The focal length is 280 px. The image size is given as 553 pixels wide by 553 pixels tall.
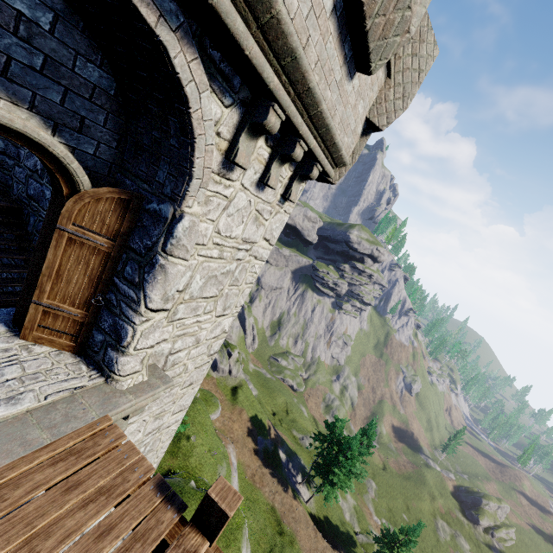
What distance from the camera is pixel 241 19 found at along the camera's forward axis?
2438 mm

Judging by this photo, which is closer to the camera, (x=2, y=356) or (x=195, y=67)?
(x=195, y=67)

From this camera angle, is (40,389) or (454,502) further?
(454,502)

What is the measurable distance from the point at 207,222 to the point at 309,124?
215cm

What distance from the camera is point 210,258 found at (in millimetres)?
4617

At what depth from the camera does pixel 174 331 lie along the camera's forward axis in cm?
489

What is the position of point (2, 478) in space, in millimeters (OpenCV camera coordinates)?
(-2558, 1881, 2578)

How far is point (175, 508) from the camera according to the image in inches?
120

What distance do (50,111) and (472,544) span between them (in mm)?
89379

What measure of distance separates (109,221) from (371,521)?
64158 mm

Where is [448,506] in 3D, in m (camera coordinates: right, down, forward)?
(39.12, 52.52, 63.06)

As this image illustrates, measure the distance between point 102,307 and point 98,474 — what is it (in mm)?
2082

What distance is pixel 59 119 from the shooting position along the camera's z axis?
3.05m

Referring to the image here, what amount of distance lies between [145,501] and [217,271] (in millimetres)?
3250

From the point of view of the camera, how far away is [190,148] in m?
3.12

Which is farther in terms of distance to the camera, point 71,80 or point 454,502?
point 454,502

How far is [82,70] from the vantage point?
2.99 meters

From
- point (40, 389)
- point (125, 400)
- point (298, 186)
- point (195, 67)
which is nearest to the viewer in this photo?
point (195, 67)

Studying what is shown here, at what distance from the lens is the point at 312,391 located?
242ft

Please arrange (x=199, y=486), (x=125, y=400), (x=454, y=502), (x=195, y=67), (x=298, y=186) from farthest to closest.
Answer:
(x=454, y=502)
(x=199, y=486)
(x=298, y=186)
(x=125, y=400)
(x=195, y=67)

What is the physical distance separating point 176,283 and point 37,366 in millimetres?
2119

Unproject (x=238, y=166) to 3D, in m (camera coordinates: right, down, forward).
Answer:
(-0.51, -1.49, 3.73)

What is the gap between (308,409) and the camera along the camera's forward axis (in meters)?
67.4
